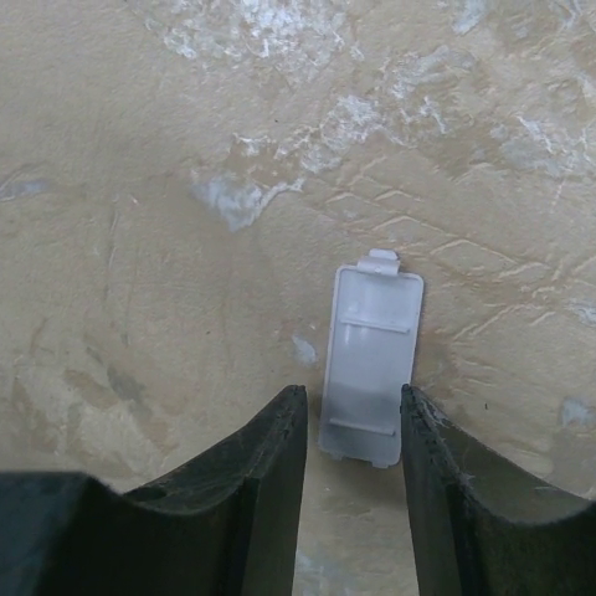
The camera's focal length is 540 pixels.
<question>What's the overall length of the small white cover at (378, 297)? In cm, please.</question>
<answer>close to 6.1 cm</answer>
<question>How far should the jaws open to grab the small white cover at (378, 297)? In cm, please.</question>
<answer>It's about 2.4 cm across.</answer>
<question>Can you tell how far the small white cover at (378, 297) is from the camera? In cm, please.</question>
<answer>Approximately 14.8 cm.</answer>
